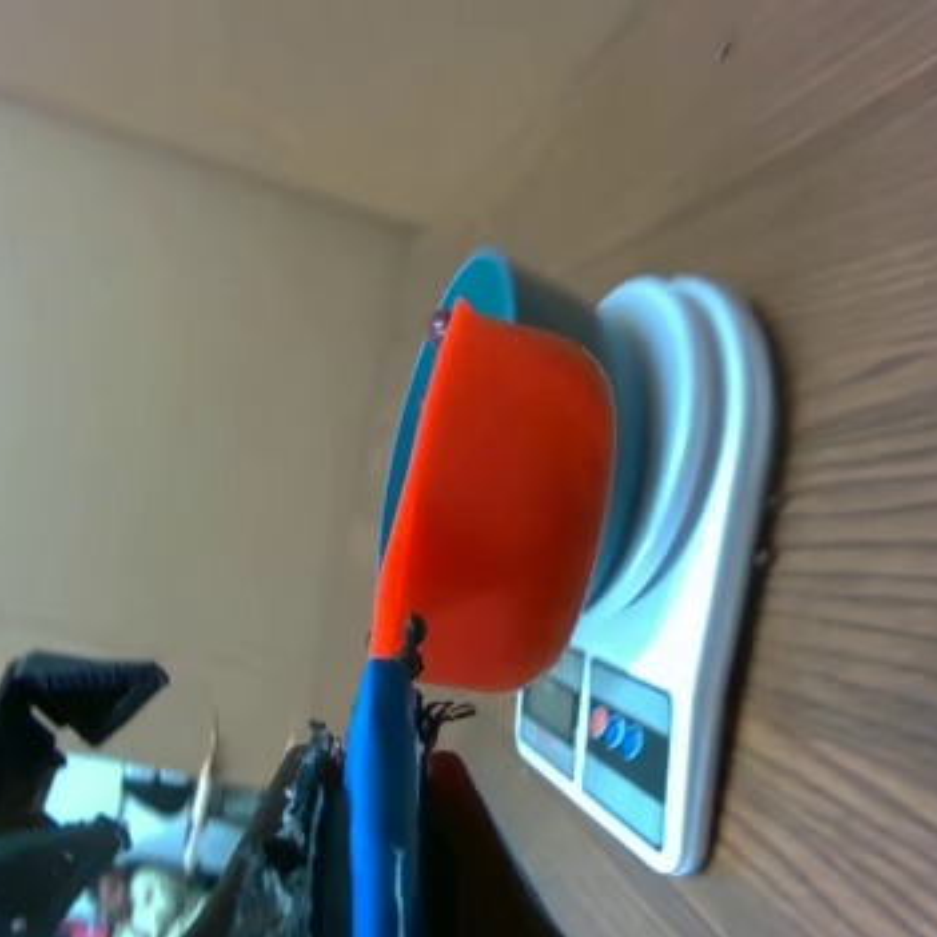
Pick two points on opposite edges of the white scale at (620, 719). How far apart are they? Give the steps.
Physical span ≈ 21.6 cm
Edges: (605, 825), (695, 278)
Span in pixels = √((695 − 605)² + (825 − 278)²) = 554 px
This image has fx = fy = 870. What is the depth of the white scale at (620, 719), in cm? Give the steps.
Distance from the camera = focal length × physical span / span in pixels = 870 × 21.6 / 554 = 33.9 cm
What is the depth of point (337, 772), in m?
0.082
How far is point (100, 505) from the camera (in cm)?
106.6
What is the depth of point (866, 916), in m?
0.227
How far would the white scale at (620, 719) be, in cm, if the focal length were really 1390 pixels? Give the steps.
Distance from the camera = focal length × physical span / span in pixels = 1390 × 21.6 / 554 = 54.2 cm
